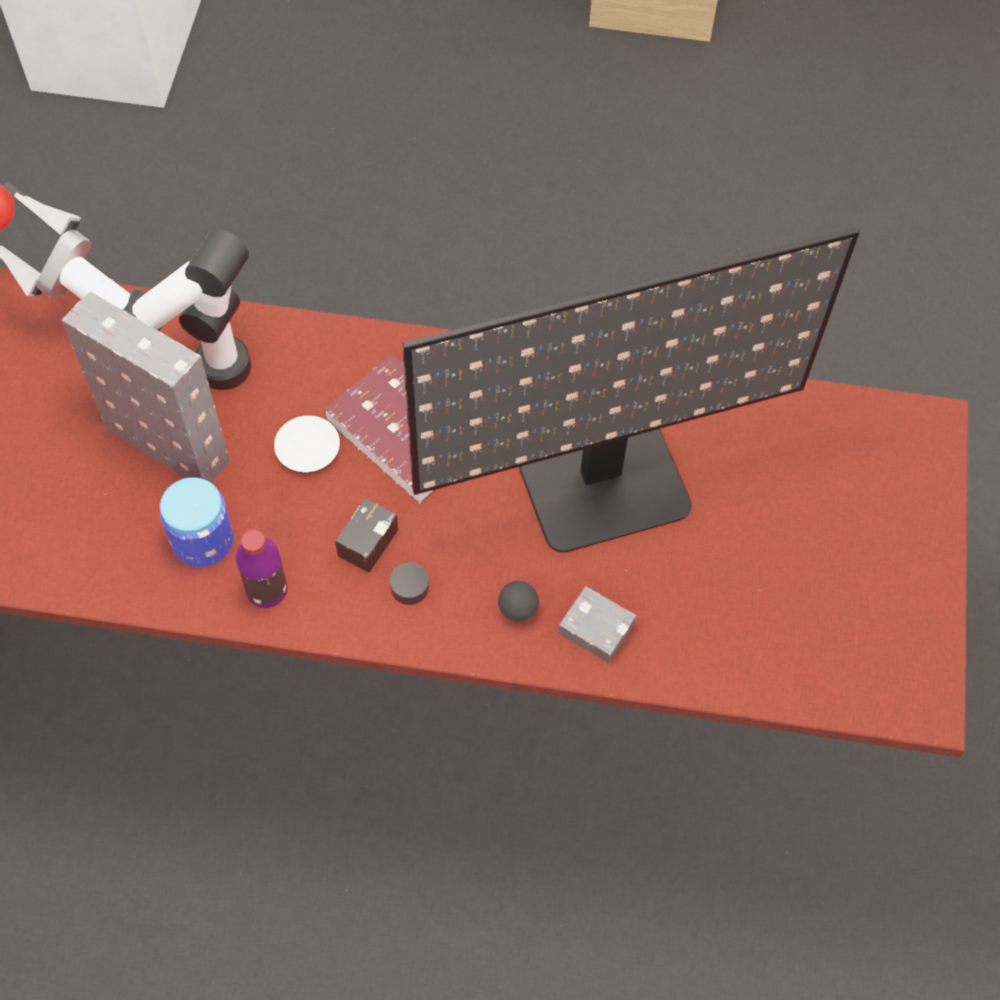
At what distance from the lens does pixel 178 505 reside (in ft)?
6.745

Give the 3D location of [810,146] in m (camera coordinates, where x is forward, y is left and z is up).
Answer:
(3.521, -0.719, 0.819)

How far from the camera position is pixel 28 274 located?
7.087 feet

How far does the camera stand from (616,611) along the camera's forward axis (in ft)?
6.829

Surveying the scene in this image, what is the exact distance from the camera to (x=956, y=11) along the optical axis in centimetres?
373.5

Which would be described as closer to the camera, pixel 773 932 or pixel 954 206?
pixel 773 932

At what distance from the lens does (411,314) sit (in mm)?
3276

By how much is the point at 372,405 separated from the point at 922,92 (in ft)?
6.554

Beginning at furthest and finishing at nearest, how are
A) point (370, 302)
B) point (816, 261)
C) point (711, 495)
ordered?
point (370, 302) > point (711, 495) > point (816, 261)

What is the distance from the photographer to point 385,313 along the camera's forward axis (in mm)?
3276

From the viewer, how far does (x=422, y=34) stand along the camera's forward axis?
366.9 centimetres

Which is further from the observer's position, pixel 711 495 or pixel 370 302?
pixel 370 302

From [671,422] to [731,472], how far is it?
0.590 feet

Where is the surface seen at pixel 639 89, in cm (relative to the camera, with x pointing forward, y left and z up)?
(359.6, -33.0, 97.1)

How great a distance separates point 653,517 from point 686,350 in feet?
1.058

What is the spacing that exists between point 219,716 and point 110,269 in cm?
108.0

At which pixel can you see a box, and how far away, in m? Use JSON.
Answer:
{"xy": [597, 624], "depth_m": 2.072}

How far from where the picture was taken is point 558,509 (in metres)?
2.179
